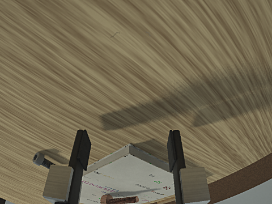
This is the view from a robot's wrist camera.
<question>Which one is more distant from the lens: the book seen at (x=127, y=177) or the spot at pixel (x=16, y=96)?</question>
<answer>the book seen at (x=127, y=177)</answer>
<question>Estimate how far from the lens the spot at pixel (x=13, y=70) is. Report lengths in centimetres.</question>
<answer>10.9 cm</answer>
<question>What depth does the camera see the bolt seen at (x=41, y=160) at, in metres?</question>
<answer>0.177 m</answer>
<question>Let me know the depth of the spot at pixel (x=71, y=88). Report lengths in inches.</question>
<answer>4.8 in</answer>
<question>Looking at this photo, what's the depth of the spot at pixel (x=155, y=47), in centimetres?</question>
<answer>10.1 cm</answer>
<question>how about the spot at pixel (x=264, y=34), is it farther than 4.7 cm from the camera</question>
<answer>yes</answer>
